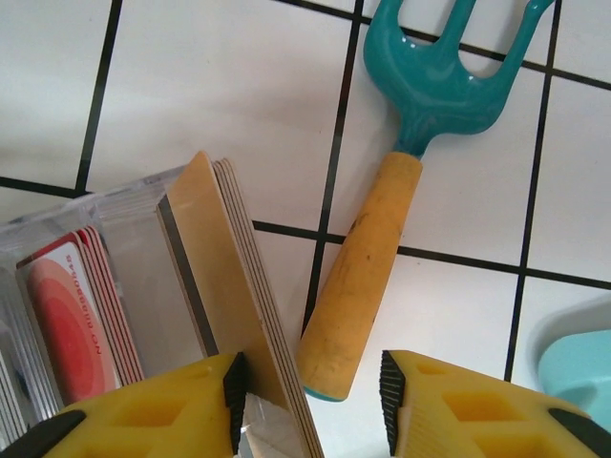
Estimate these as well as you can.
(1) How far would I have to move to get from the spot at (477, 273) to the garden fork located at (358, 267) in a straight line?
Solution: 2.7 in or so.
(2) Would you say the garden fork located at (358, 267) sits under 8.4 in away from the camera? Yes or no?
Solution: Yes.
(3) What depth would a depth sensor at the camera report for the spot at (522, 354)?
Solution: The camera is 7.1 in from the spot at (522, 354).
(4) What's the depth of the spot at (490, 160) in this frame?
Solution: Roughly 7.0 in.
(5) More than 2 in between the camera and the spot at (392, 386)? Yes or no?
Solution: Yes.
(6) Distance from the spot at (452, 272) to the spot at (262, 71)?
Solution: Roughly 4.9 in.
(7) Camera-to-spot at (387, 38) range?
Solution: 6.5 in, roughly.
